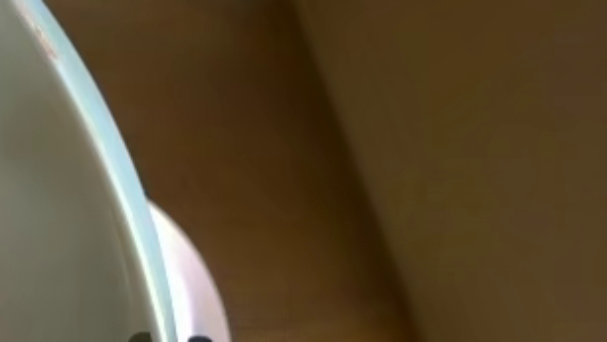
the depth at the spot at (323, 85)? Maybe 31.0 inches.
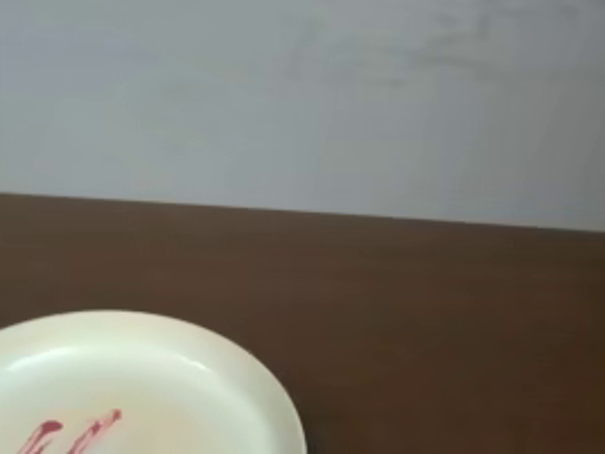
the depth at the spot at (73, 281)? Maybe 19.4 inches.
